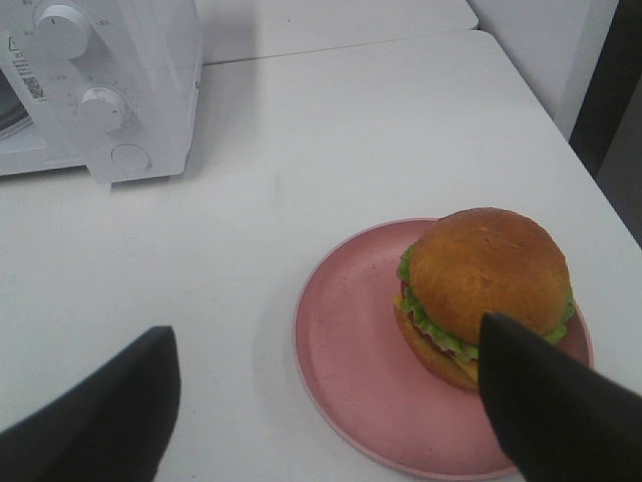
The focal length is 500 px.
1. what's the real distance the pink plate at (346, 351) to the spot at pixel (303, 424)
approximately 6.0cm
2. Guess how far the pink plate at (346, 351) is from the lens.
approximately 38.4cm
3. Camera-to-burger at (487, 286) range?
approximately 31.2cm
